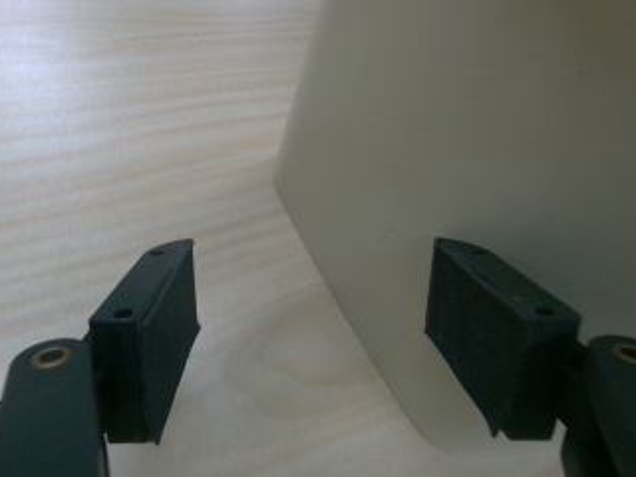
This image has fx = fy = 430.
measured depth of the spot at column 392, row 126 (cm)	9
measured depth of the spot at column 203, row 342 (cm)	13
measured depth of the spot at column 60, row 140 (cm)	16
